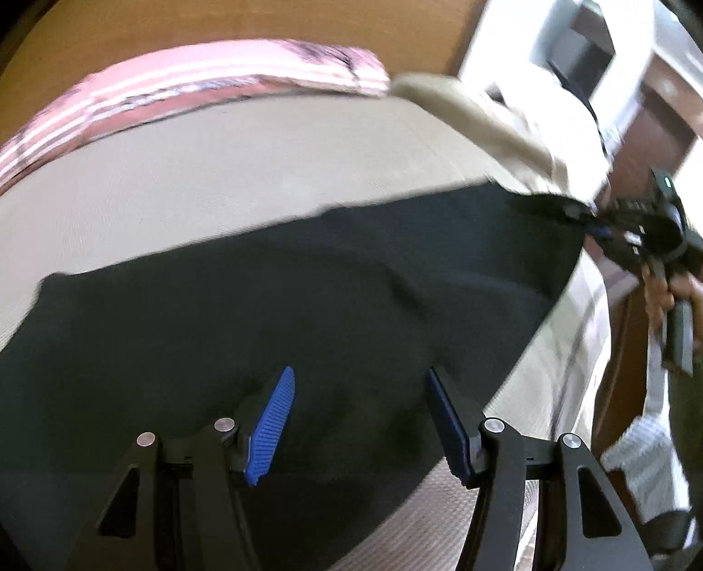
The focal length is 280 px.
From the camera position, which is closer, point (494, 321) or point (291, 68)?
point (494, 321)

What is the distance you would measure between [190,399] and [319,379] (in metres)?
0.08

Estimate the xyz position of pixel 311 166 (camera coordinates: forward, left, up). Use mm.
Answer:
(279, 42, 126)

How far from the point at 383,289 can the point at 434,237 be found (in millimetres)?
88

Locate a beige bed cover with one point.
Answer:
[196,180]

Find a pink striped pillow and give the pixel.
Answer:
(196, 93)

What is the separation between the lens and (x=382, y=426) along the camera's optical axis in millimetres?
147

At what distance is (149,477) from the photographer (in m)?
0.04

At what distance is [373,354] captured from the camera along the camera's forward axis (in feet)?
0.57

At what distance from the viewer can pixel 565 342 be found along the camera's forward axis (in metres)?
0.22

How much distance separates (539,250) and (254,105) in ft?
1.43

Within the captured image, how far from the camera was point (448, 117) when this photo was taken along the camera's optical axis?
1.930ft

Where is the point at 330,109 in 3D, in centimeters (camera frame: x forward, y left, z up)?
(39.0, 3.5, 28.3)

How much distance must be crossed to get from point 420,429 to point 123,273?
223 mm

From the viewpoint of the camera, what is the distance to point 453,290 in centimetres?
21.9

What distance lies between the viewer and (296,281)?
19.0 cm

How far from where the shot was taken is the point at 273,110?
0.35 metres

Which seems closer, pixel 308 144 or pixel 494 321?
pixel 494 321
